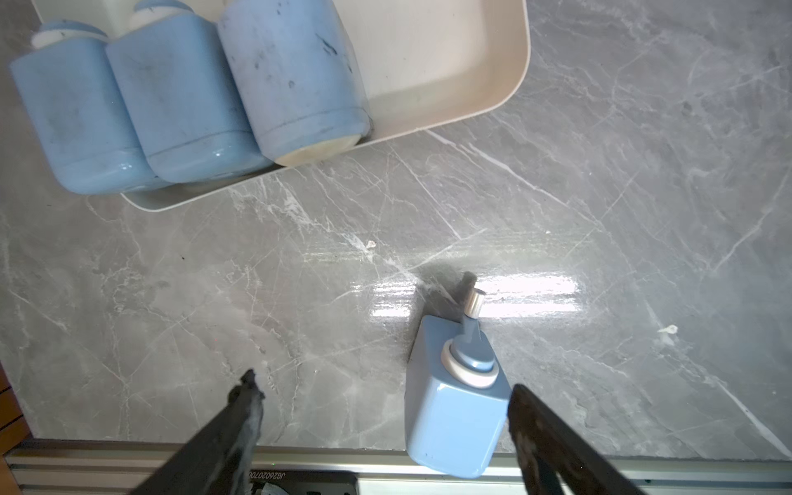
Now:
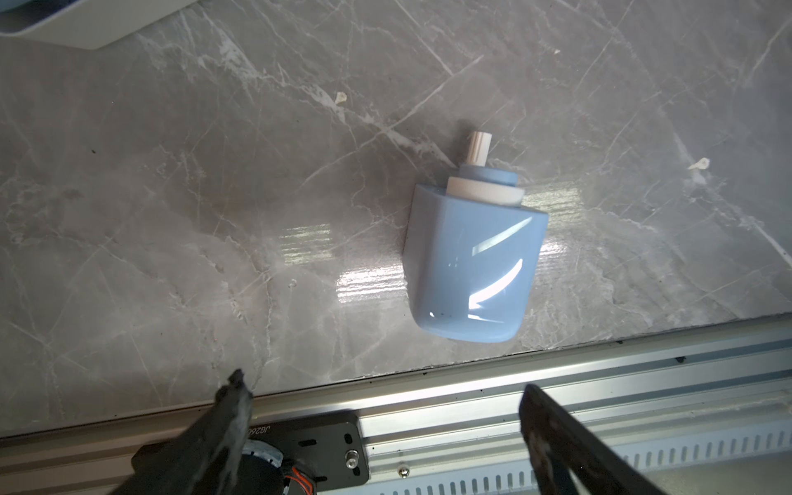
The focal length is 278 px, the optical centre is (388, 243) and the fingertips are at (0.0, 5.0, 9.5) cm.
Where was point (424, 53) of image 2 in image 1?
[439, 221]
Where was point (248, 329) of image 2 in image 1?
[278, 397]
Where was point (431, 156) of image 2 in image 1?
[438, 294]
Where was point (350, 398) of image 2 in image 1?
[352, 462]
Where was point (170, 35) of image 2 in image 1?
[250, 189]
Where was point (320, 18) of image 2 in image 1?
[362, 190]
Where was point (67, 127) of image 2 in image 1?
[167, 240]
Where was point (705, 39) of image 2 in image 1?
[676, 237]
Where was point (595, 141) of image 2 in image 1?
[577, 300]
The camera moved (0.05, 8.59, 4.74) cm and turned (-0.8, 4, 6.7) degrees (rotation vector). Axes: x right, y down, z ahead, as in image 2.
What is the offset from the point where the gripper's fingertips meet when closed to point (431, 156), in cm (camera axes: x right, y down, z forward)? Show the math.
Same point in image 1: (438, 294)
Lens distortion: small, but non-square pixels can throw off triangulation
Depth ≈ 18.5 cm
Right of the camera ≈ 2.9 cm
Down from the camera ≈ -5.4 cm
Offset = (right, down, depth) - fingertips = (2.9, -5.4, 18.5) - (0.0, 5.0, 9.5) = (2.9, -10.4, 9.0) cm
Between the fingers? no
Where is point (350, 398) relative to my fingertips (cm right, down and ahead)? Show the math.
Same point in image 1: (352, 462)
Lens distortion: small, but non-square pixels can throw off triangulation
Depth ≈ 23.4 cm
Right of the camera ≈ -3.2 cm
Down from the camera ≈ 12.2 cm
Offset = (right, down, depth) - fingertips = (-3.2, 12.2, 23.4) - (0.0, 5.0, 9.5) = (-3.2, 7.2, 13.9) cm
Between the fingers? no
